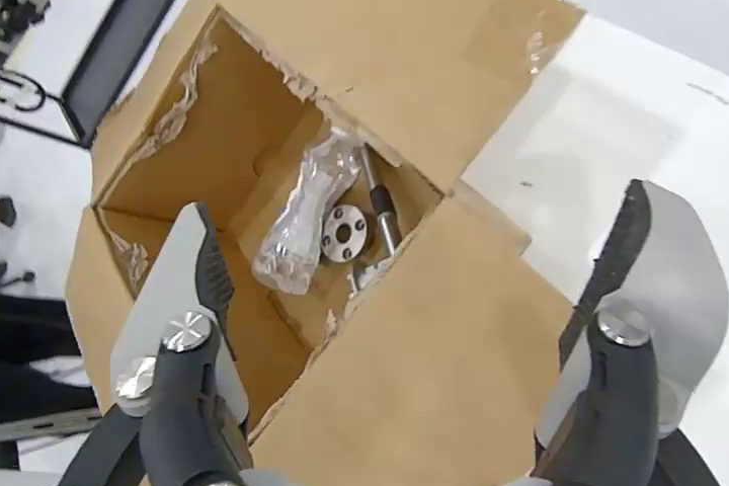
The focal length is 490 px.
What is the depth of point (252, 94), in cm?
50.1
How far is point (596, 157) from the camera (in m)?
0.390
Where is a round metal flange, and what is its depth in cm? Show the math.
Position in the image: (346, 231)
Endpoints: (342, 262), (349, 204)
Apparent span = sqrt((349 - 342)^2 + (262 - 204)^2) = 58 px
Physical span: about 5.6 cm
Depth = focal length * physical span / apparent span = 490 * 5.6 / 58 = 47.3 cm
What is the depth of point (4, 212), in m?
2.502
